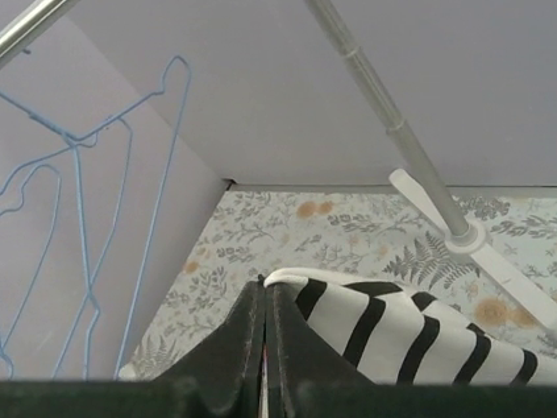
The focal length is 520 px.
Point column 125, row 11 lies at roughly 81.5 cm from the camera.
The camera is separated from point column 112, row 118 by 93.0 cm.
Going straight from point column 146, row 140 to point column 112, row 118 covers 9.2 cm.
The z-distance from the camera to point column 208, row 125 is 99.3 cm.
